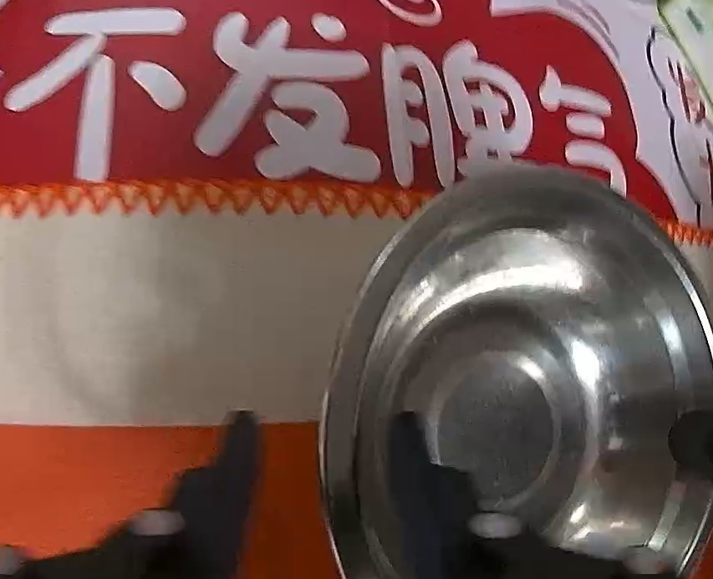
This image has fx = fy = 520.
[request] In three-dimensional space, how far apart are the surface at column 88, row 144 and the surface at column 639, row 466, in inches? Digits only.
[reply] 8.8
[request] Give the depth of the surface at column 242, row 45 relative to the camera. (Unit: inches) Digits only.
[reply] 7.0
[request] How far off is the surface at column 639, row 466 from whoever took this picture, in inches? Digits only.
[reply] 6.2
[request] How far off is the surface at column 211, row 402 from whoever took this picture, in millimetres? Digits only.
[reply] 146
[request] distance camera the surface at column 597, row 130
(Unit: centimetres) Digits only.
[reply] 22.6
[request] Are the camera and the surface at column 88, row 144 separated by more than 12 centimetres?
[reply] Yes.
